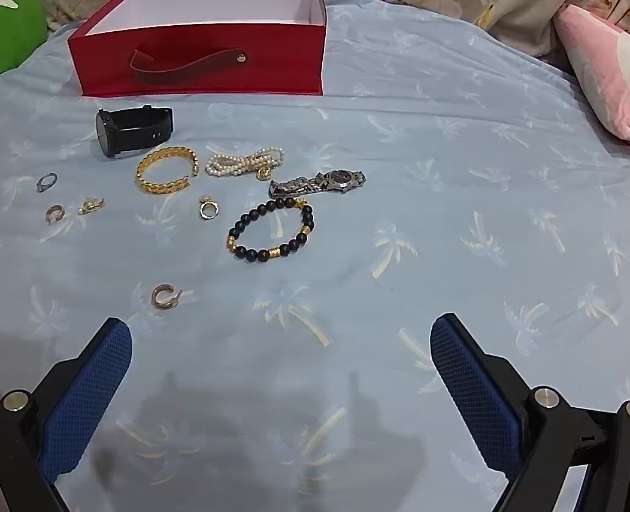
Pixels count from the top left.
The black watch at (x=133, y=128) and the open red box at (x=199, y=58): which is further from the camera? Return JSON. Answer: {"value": "open red box"}
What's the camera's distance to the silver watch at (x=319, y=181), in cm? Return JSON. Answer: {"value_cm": 31.3}
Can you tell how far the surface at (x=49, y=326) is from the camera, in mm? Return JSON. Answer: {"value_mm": 204}
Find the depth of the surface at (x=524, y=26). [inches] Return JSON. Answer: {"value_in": 22.7}
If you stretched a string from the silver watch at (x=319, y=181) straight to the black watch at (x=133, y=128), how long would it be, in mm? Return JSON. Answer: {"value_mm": 180}
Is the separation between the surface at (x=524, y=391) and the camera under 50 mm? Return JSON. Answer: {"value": false}
